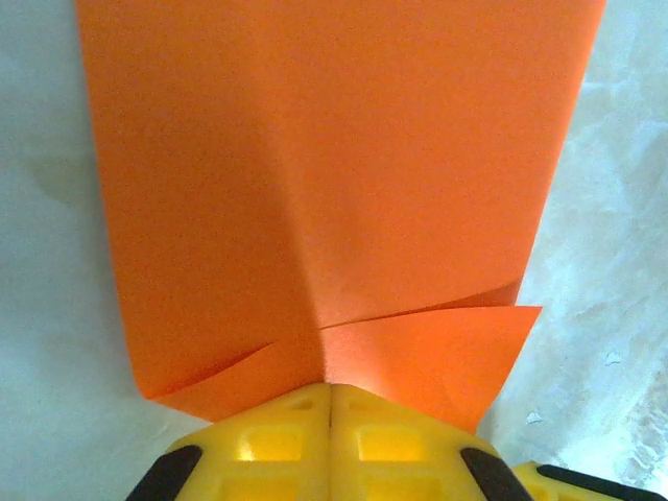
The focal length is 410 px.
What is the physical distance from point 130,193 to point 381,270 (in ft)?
0.17

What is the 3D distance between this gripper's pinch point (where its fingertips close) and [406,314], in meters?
0.03

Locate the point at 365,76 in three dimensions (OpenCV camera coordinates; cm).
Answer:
(0.6, -3.0, 6.8)

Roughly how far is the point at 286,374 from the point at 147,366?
0.089 feet

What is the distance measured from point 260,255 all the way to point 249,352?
0.02 m

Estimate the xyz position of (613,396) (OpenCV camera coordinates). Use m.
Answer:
(0.141, 0.070, 0.200)

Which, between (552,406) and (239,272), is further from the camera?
(552,406)

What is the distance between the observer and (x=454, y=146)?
8.4 cm

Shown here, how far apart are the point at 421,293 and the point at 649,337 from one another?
0.553 ft

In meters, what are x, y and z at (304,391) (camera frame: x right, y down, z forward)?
(-0.005, 0.028, 0.084)

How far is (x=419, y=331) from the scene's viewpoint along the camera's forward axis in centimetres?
10.0

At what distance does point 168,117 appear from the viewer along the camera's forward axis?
0.183 feet

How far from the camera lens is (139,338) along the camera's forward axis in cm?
6.5

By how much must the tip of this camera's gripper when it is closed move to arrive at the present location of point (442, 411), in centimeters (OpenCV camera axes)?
(3.3, 1.2, 2.7)

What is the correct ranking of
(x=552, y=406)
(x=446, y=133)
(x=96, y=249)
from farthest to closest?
(x=552, y=406) > (x=446, y=133) > (x=96, y=249)

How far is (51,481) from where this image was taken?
67mm

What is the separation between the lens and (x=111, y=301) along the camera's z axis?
6.1cm

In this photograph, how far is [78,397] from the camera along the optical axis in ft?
0.21

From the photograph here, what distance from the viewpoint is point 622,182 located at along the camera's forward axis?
0.412 ft

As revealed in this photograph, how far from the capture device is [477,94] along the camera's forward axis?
3.21 inches

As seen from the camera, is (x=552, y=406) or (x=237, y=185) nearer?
(x=237, y=185)

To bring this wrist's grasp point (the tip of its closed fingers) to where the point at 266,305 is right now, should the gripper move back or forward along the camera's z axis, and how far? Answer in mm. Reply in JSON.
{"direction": "back", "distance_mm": 19}

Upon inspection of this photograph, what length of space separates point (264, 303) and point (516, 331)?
0.09 meters

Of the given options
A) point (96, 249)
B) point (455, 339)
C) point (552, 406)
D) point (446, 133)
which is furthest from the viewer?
point (552, 406)

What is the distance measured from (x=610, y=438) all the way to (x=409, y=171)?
0.768 ft

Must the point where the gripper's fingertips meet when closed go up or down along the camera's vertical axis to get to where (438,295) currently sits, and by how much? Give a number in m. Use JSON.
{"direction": "up", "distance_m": 0.024}

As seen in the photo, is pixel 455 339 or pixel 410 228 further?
pixel 455 339
